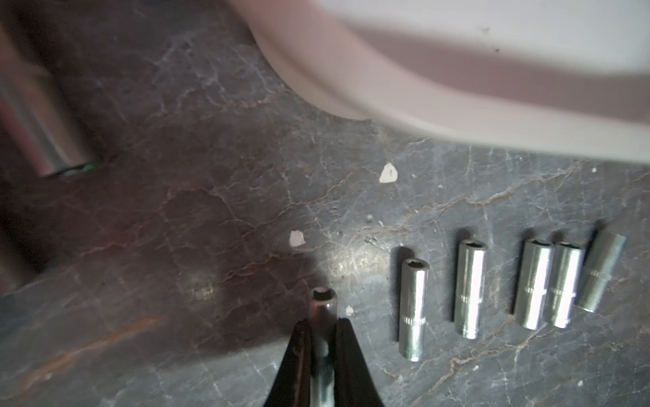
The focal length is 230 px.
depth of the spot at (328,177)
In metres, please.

0.096 metres.

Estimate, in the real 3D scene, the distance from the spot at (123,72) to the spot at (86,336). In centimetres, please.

9.3 centimetres.

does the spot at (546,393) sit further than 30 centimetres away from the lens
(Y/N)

N.

